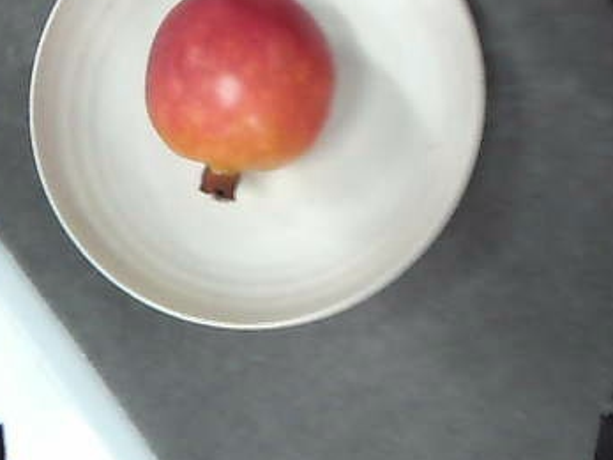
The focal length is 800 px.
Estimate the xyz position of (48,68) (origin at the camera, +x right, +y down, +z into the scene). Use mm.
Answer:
(-117, -73, 364)

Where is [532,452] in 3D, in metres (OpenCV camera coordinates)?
(0.100, 0.098, 0.353)

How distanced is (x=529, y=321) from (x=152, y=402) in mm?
176

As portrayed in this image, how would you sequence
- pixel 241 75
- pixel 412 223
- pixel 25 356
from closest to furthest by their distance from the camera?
pixel 241 75 → pixel 412 223 → pixel 25 356

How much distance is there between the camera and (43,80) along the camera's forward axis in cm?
36.4

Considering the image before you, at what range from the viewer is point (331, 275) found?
0.357 metres

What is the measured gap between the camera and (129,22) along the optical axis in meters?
0.376

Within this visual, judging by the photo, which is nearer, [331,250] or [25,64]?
[331,250]

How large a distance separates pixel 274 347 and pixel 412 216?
87mm

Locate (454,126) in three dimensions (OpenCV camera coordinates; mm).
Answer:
(66, -46, 354)

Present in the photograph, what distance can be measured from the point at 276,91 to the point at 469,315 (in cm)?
13.6

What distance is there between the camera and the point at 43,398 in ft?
1.226

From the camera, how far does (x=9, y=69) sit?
0.391m

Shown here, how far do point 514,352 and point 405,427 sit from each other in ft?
0.195

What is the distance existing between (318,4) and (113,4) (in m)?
0.095

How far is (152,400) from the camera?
1.212 feet

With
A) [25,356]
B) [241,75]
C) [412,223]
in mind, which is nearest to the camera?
[241,75]

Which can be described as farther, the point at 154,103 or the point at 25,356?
the point at 25,356

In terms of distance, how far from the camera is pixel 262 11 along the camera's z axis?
0.315 m

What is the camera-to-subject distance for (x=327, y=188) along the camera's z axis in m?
0.370

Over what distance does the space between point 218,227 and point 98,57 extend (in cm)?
9.6

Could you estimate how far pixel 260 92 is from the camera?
12.24 inches
